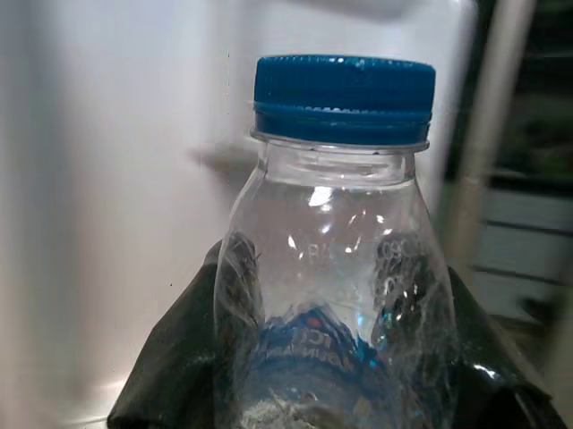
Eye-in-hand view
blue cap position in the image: (344,86)
